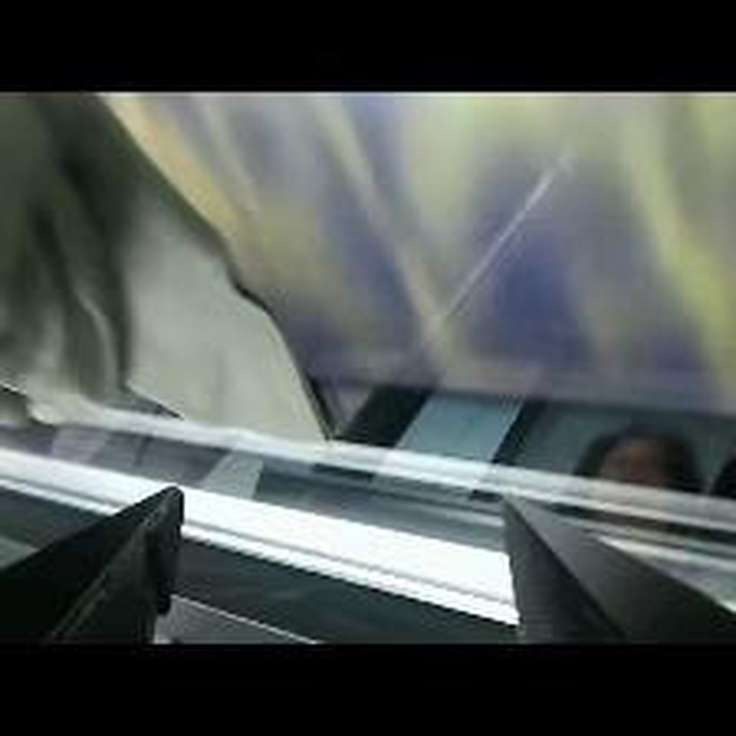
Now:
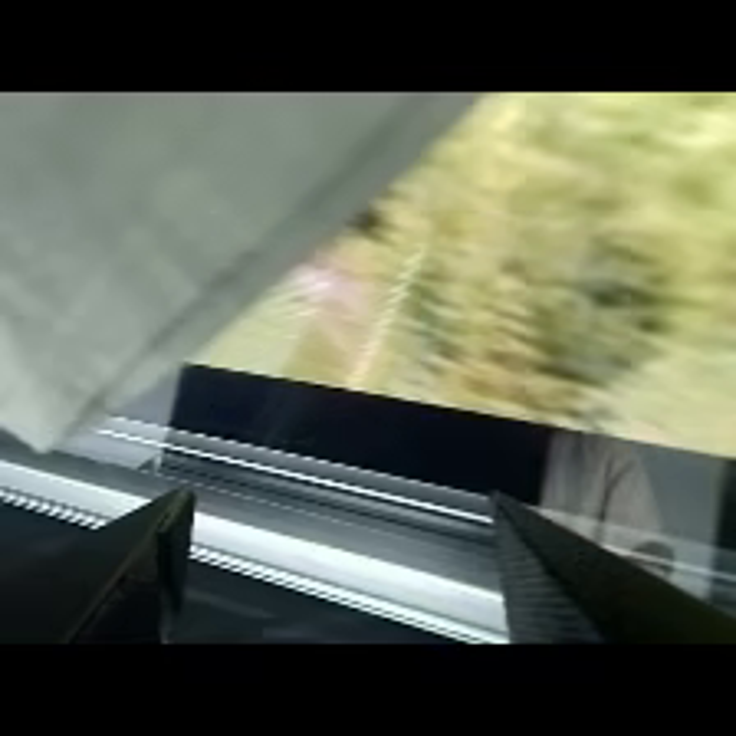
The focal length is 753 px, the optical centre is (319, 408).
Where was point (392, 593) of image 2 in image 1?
[363, 561]
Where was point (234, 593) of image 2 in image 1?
[250, 571]
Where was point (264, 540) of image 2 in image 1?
[271, 519]
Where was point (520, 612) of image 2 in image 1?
on the gripper
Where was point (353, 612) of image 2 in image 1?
[335, 582]
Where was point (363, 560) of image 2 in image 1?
[338, 528]
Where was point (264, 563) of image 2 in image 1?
[272, 544]
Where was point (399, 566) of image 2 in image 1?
[363, 531]
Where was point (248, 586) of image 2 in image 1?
[260, 565]
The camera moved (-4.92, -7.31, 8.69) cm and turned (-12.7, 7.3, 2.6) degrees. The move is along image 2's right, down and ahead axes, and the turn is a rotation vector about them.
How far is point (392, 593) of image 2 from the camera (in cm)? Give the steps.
In image 1: (363, 561)
Lens distortion: small
Without the rotation = (363, 561) rotated by (12.7, -7.3, -2.6) degrees = (270, 392)
Parallax in y = 392 - 593 = -201 px
Pixels from centre = 392 - 408 = -16 px
Depth = (focal length * move down - pixels from centre * move ahead) / parallax = (753 * (-7.31) - (-16) * 8.69) / (-201) = (-5504.43 - (-139.04)) / (-201) = -5365.39 / (-201) = 26.7 cm
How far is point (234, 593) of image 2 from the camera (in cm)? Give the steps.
In image 1: (250, 571)
Lens distortion: small
Without the rotation = (250, 571) rotated by (12.7, -7.3, -2.6) degrees = (158, 408)
Parallax in y = 408 - 593 = -185 px
Pixels from centre = 408 - 408 = 0 px
Depth = (focal length * move down - pixels from centre * move ahead) / parallax = (753 * (-7.31) - 0 * 8.69) / (-185) = (-5504.43 - 0) / (-185) = -5504.43 / (-185) = 29.8 cm
